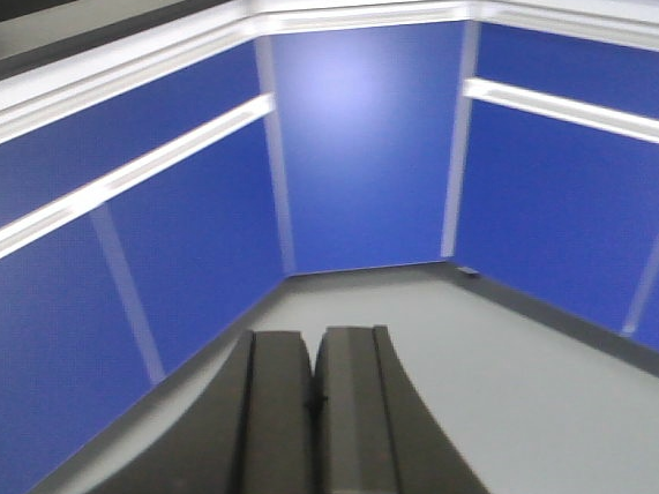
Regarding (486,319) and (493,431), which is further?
(486,319)

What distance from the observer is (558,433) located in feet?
3.661

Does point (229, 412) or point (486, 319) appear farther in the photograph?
point (486, 319)

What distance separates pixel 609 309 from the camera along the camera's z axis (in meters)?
1.179

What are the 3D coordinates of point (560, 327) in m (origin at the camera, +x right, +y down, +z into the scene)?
(0.517, 0.179, 1.306)

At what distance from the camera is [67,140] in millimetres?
746

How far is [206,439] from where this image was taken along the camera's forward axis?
3.34 inches

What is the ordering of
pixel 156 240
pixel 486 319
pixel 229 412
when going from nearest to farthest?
pixel 229 412
pixel 156 240
pixel 486 319

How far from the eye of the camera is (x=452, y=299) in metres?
1.395

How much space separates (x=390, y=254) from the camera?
1.347 metres

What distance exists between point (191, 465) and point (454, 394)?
1191 mm

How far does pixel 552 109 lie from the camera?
101.8 cm

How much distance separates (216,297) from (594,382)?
0.784m

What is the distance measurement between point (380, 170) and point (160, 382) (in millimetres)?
627

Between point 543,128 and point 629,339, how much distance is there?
0.537 m

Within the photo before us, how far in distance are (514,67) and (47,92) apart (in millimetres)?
766

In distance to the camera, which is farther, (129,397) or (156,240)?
(129,397)

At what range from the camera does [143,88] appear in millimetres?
808

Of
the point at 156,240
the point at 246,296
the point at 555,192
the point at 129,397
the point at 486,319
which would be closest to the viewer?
the point at 156,240

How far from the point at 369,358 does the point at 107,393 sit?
38.72 inches

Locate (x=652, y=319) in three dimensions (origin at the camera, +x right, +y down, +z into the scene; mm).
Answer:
(625, 139, 1134)

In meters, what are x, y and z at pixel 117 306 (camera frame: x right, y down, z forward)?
(-0.345, 0.097, 0.920)

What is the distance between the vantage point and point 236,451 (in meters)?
0.082
